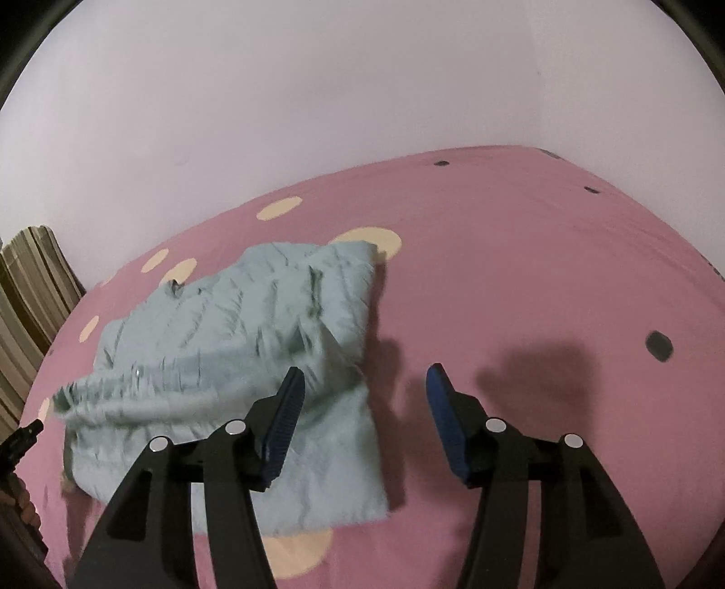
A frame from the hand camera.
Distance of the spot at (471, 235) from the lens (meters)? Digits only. 0.356
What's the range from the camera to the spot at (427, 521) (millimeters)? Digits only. 141
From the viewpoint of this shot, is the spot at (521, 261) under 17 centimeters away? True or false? False
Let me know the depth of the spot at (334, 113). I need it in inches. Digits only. 23.2
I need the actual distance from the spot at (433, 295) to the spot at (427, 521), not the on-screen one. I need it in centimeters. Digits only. 21.8
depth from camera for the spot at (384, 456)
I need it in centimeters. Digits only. 18.4
